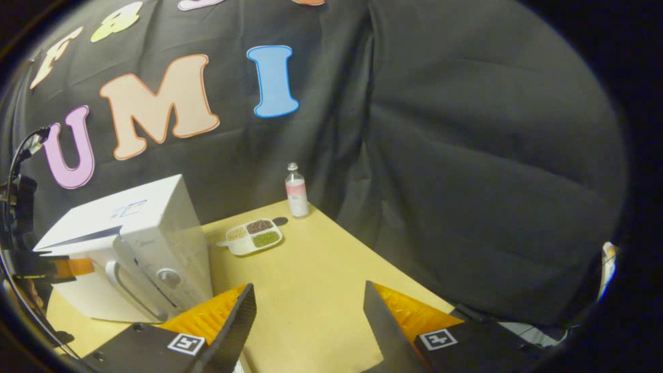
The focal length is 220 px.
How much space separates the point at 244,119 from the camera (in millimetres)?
634

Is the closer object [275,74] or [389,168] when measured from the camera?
[275,74]

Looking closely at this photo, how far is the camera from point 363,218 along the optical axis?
1020mm

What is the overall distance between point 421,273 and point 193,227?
99.8cm

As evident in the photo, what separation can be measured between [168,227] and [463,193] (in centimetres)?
83.0

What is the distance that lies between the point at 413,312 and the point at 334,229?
531mm

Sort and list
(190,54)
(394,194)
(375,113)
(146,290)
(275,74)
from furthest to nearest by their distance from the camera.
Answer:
(394,194) → (375,113) → (275,74) → (190,54) → (146,290)

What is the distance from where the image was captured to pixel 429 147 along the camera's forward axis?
2.323 ft

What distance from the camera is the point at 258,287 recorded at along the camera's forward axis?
40.8cm

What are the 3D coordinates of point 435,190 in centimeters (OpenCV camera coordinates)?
(39.2, 1.2, 74.7)

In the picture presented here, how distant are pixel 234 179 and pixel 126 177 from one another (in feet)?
1.29

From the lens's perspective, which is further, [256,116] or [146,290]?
[256,116]

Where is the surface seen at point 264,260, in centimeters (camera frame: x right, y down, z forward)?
(-16.5, 21.0, 49.6)

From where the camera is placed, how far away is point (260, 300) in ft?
1.21

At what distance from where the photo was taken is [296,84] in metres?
0.67

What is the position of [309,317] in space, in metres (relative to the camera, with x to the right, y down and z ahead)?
(-0.034, 0.276, 0.336)

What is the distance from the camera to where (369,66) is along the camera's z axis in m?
0.76

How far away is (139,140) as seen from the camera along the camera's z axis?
458 millimetres

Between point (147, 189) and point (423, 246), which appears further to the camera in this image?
point (423, 246)

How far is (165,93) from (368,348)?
86.9 cm

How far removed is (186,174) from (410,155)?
794 millimetres

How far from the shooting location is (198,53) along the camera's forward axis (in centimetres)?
45.2

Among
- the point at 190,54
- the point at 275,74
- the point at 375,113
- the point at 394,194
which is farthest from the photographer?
the point at 394,194
